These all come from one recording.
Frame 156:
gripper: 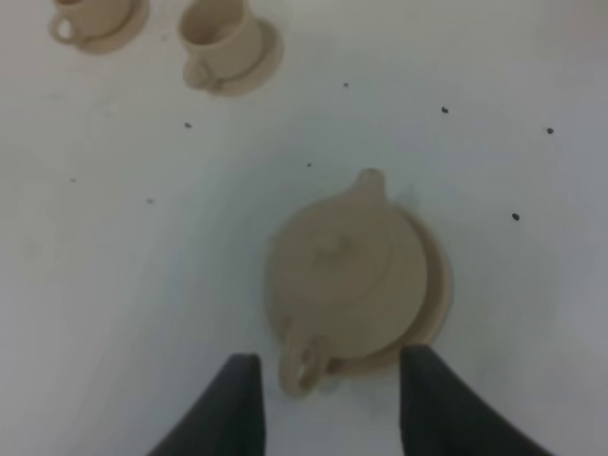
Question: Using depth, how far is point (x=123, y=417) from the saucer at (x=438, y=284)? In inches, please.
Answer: 8.1

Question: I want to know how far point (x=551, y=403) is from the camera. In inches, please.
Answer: 11.6

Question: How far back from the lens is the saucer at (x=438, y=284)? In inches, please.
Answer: 13.0

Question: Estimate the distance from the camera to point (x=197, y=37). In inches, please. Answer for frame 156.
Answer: 16.5

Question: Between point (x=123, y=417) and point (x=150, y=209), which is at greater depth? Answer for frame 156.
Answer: point (x=150, y=209)

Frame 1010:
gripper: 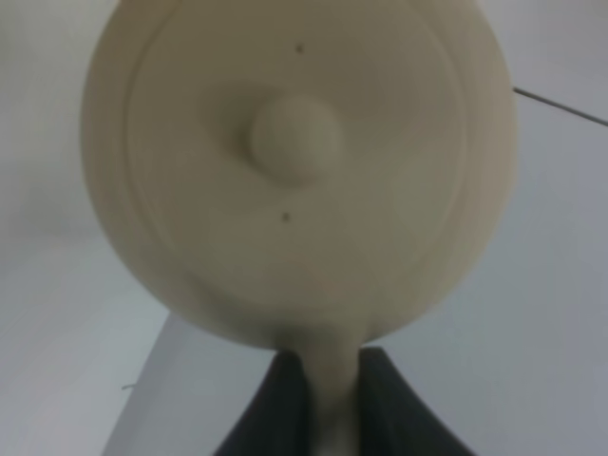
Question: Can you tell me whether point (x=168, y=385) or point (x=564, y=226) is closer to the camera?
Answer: point (x=564, y=226)

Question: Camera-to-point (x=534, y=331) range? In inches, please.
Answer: 10.6

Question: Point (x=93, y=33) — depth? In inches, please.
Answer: 7.5

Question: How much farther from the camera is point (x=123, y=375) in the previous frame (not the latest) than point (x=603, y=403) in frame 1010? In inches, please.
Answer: 4.3

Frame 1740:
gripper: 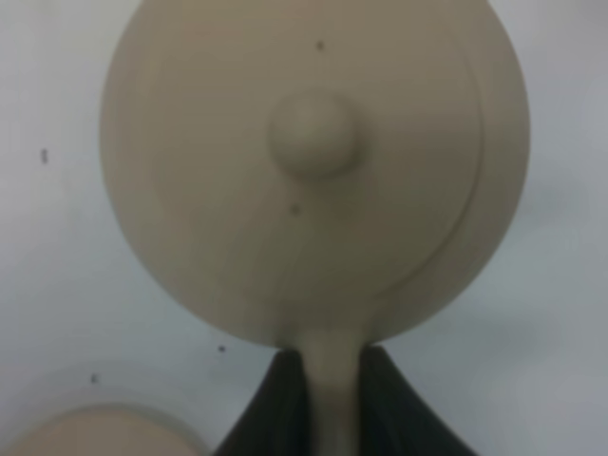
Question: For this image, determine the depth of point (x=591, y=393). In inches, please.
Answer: 13.1

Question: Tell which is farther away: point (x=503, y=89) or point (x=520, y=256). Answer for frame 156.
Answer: point (x=503, y=89)

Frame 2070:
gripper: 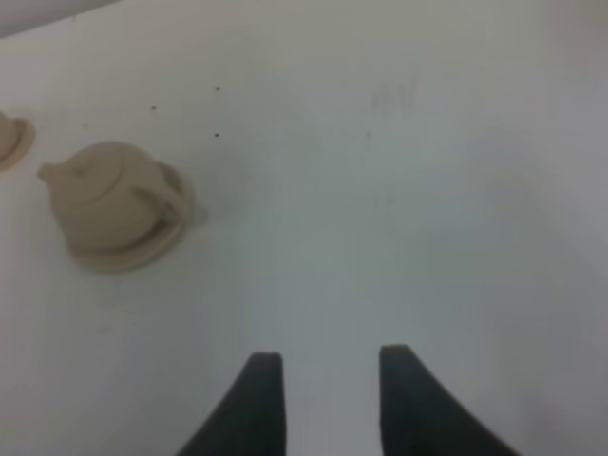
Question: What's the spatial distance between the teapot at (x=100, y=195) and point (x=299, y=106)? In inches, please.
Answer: 7.7

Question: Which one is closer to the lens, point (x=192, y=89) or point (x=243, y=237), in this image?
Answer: point (x=243, y=237)

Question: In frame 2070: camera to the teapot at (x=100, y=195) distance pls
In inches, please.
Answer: 16.3

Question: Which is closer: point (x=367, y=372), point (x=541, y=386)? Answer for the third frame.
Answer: point (x=367, y=372)

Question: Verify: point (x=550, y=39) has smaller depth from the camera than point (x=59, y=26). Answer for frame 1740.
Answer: No

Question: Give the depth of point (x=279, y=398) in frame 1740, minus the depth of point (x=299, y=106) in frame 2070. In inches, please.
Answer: -16.6

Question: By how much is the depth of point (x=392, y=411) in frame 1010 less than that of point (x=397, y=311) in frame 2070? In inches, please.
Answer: 11.2

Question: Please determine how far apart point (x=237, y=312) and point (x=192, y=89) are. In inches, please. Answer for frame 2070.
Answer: 10.5

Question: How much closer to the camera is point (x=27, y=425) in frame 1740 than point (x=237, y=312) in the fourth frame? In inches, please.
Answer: 6.2

